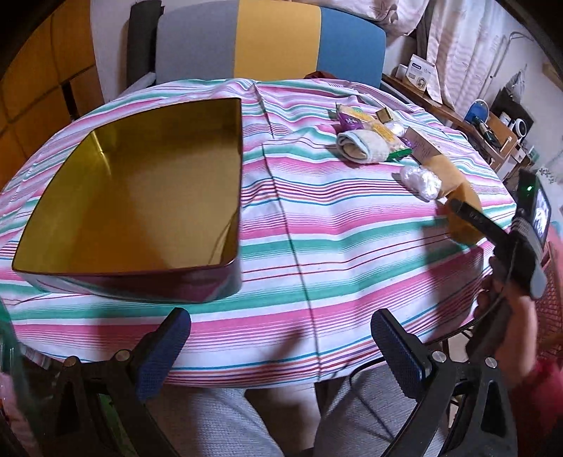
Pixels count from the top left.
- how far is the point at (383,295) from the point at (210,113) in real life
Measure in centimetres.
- 34.0 centimetres
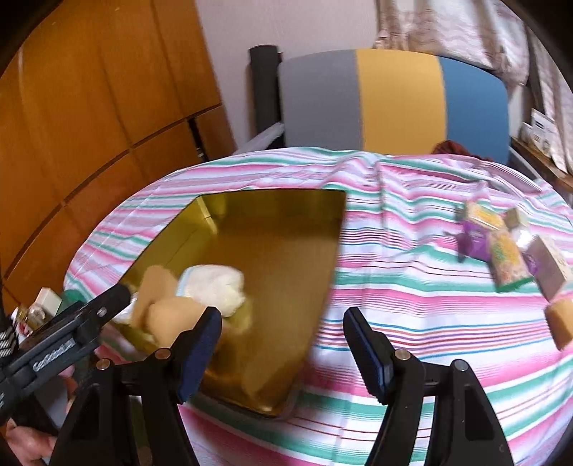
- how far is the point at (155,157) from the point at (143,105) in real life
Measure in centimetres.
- 26.7 centimetres
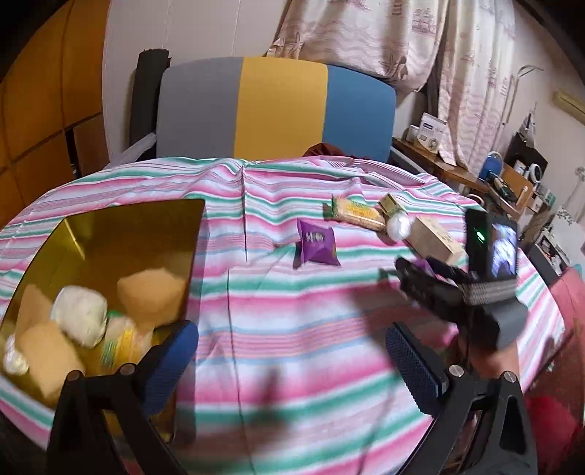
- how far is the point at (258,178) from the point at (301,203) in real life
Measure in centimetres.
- 12.3 centimetres
